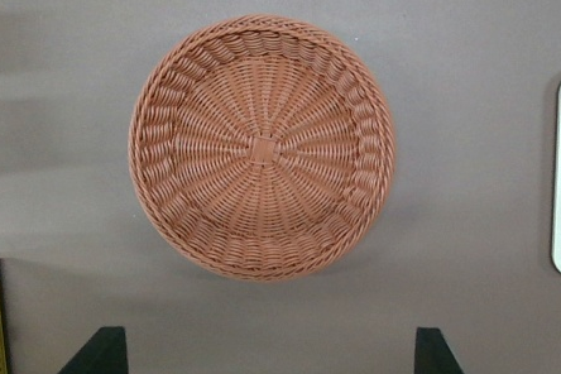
how much further does the gripper need to advance to be level with the round reddish-brown wicker basket at 262,148
A rough figure will do. 43 cm
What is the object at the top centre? a round wicker basket
Quick one: lateral offset from the jaws to the round reddish-brown wicker basket at 262,148? A rough figure will do. left 4 cm
Vertically, in the gripper's view, how far is the round reddish-brown wicker basket at 262,148 from the jaws' center line? A rough figure will do. up 2 cm
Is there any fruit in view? No, there is no fruit in view.
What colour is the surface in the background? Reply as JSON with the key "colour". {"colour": "grey"}
